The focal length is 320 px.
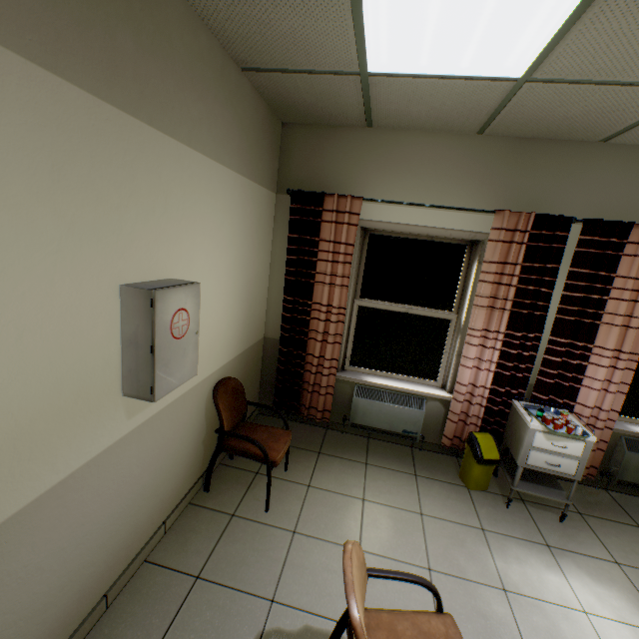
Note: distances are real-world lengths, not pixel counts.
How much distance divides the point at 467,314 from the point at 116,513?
326cm

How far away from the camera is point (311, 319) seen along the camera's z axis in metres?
3.46

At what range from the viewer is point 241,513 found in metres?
2.54

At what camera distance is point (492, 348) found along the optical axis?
3.18 meters

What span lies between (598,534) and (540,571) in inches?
34.8

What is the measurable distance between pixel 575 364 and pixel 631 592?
5.65 feet

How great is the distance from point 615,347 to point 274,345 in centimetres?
340

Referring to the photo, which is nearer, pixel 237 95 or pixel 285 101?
pixel 237 95

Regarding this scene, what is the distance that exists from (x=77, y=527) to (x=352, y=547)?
4.32 feet

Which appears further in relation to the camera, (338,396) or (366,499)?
(338,396)

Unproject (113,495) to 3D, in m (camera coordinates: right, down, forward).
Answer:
(-1.12, 0.96, 1.74)

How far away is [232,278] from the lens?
2.72m

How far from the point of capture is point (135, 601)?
1862mm

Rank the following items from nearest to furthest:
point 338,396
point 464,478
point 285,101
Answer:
point 285,101, point 464,478, point 338,396

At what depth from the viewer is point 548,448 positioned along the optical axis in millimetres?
2740

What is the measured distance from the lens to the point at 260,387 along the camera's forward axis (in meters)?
3.94

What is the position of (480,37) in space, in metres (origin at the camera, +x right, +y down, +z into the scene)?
(0.84, -1.48, 1.67)

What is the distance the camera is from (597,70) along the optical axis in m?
1.82

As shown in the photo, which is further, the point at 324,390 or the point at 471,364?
the point at 324,390

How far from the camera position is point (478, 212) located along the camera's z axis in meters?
2.98

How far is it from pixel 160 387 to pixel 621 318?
3.76 m

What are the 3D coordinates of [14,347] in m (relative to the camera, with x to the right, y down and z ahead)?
(-1.08, 0.10, 1.13)

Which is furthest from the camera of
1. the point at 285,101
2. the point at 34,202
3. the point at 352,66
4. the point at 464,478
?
the point at 464,478
